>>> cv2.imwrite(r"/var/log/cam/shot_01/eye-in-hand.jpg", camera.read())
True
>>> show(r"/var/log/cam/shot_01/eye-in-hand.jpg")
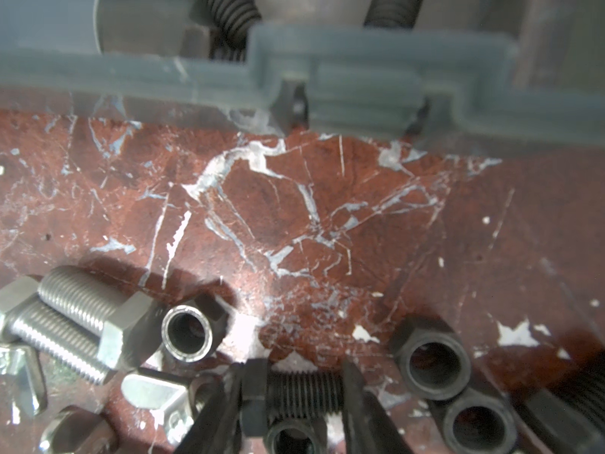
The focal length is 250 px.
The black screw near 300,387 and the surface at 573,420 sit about 3 inches from each other.
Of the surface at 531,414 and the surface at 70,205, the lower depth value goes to the surface at 531,414.
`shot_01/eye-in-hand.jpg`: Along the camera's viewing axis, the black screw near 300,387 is 4 inches out.
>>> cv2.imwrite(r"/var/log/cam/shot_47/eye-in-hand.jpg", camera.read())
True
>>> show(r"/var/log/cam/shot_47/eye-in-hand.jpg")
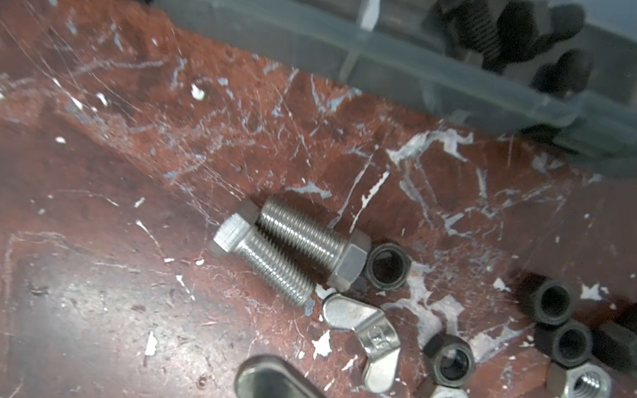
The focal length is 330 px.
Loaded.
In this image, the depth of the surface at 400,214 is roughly 6 inches.
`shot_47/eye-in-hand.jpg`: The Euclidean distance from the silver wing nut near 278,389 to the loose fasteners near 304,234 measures 3 inches.
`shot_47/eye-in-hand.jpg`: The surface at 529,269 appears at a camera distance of 7 inches.
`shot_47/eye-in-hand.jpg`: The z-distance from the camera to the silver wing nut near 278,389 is 3 inches.
